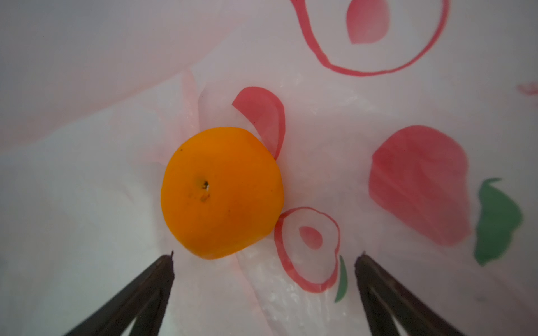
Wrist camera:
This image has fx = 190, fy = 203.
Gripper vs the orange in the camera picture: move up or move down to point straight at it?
Up.
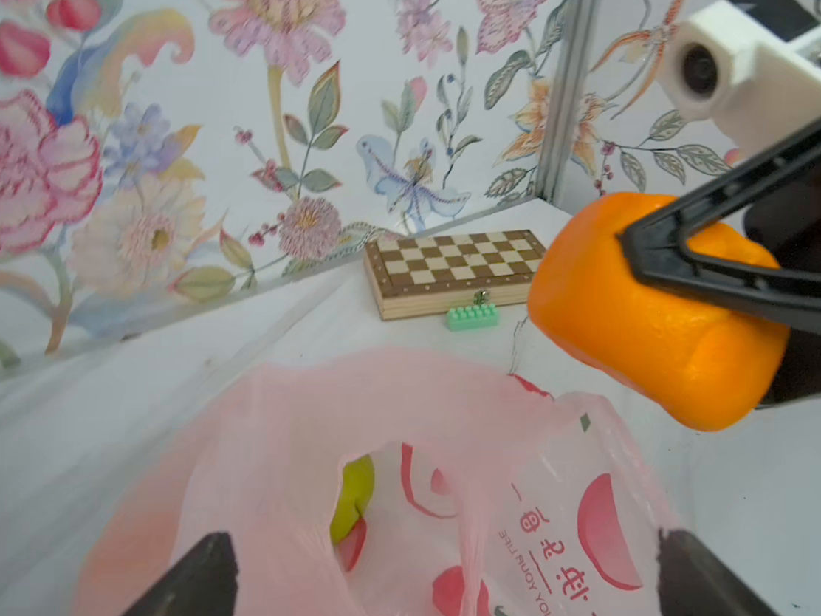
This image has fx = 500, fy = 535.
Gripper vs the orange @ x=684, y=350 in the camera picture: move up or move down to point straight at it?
Up.
